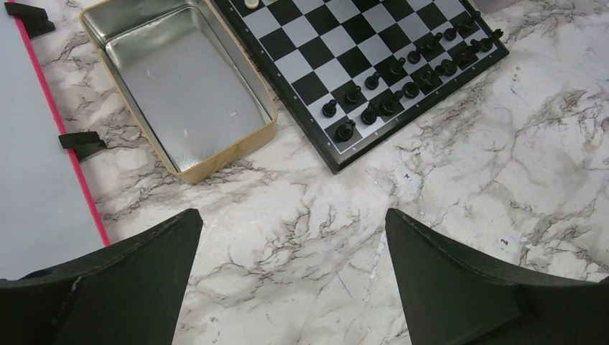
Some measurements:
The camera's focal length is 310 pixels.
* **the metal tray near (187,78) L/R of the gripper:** left
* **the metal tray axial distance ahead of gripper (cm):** 22
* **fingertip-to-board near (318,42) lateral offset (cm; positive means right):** 2
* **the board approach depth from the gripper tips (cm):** 27
